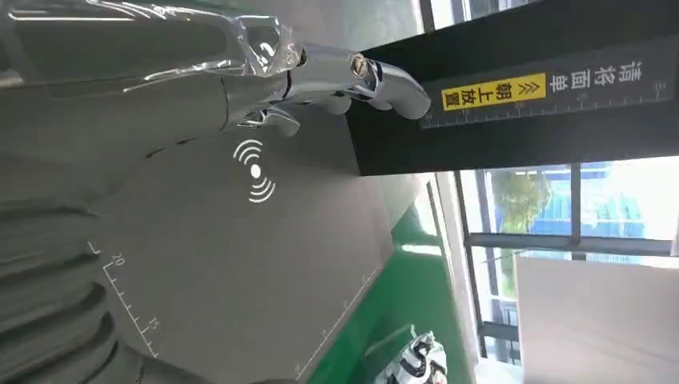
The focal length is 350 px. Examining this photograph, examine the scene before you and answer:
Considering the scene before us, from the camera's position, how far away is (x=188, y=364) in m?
0.249

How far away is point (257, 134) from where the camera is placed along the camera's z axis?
32.3 cm

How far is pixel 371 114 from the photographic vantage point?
0.404 m
